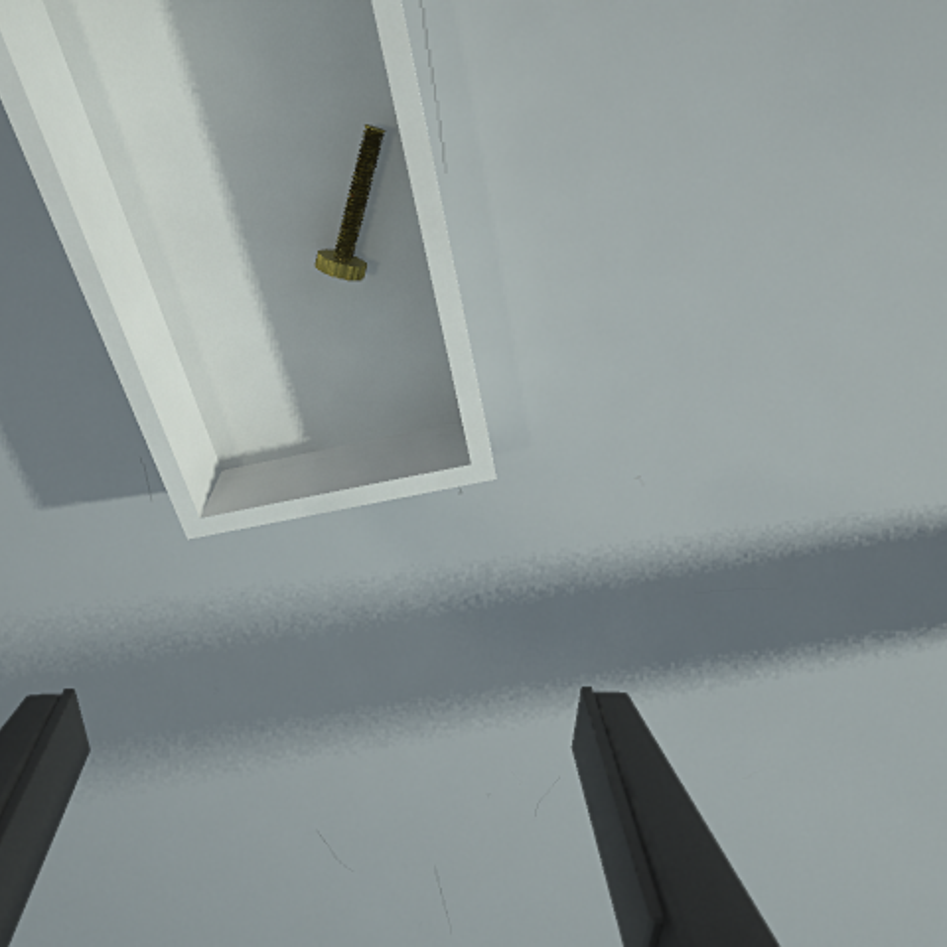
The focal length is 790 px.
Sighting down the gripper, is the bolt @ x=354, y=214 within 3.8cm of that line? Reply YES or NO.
NO.
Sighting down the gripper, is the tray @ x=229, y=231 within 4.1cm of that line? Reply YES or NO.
NO.
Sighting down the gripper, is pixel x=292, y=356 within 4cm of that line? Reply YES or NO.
YES.
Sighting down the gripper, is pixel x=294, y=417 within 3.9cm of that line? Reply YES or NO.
YES.
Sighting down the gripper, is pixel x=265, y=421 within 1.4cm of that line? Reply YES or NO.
NO.
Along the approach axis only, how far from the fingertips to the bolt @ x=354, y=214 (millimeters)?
It's 119mm.
